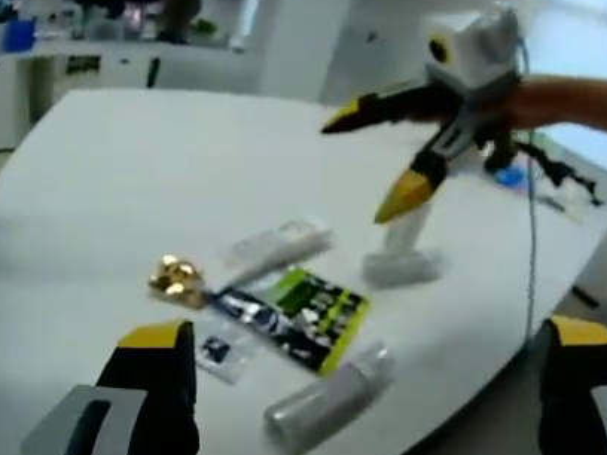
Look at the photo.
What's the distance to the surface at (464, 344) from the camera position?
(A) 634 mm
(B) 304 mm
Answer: (B)
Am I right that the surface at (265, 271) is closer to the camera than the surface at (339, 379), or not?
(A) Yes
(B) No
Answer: (B)
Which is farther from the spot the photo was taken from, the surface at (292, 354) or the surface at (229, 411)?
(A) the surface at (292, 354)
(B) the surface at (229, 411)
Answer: (A)
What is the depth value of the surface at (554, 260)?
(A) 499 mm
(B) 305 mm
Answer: (A)
